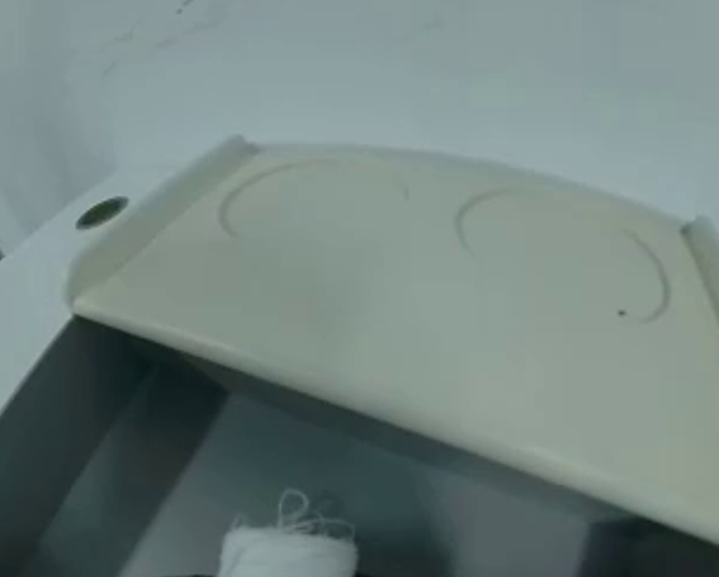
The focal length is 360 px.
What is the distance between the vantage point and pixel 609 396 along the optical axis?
0.238 feet

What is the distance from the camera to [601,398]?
0.072 metres

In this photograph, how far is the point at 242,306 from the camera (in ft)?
0.328

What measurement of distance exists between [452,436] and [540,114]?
25.5cm

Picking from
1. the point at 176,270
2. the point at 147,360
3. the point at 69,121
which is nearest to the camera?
the point at 176,270

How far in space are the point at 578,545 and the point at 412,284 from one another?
110 mm

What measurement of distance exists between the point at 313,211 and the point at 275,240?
20mm

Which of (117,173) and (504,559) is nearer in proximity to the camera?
(504,559)

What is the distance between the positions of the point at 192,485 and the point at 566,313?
0.149m

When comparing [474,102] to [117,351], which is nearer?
[117,351]

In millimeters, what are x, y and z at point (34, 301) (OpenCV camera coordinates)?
(-270, -9, 233)

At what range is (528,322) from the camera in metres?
0.089

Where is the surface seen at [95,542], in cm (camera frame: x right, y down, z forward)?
(-11.4, 10.5, 10.0)

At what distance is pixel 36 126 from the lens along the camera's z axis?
0.458m

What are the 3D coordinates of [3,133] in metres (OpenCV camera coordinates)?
(-0.642, -0.364, 0.501)

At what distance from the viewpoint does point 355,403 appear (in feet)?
0.254

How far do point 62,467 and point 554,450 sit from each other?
0.191 metres

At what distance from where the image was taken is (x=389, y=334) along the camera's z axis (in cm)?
8.8

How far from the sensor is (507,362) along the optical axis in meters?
0.080

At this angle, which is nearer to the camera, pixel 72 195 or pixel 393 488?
pixel 393 488

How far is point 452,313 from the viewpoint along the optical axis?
0.092 metres

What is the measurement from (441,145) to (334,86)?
95 millimetres

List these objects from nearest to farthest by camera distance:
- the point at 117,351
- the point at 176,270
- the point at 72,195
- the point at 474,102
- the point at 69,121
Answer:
the point at 176,270, the point at 117,351, the point at 474,102, the point at 69,121, the point at 72,195
